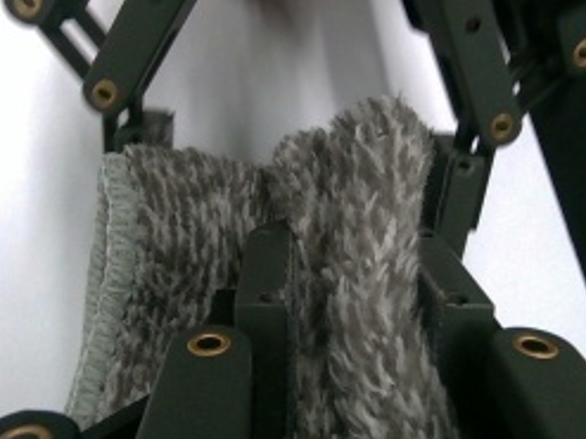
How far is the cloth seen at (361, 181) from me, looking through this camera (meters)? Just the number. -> 0.076
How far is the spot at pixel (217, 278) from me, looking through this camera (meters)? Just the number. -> 0.087
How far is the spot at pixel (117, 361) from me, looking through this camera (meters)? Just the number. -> 0.089
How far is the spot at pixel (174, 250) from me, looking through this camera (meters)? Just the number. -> 0.084
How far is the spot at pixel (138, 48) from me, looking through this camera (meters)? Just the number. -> 0.112
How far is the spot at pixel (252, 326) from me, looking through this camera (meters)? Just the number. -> 0.070
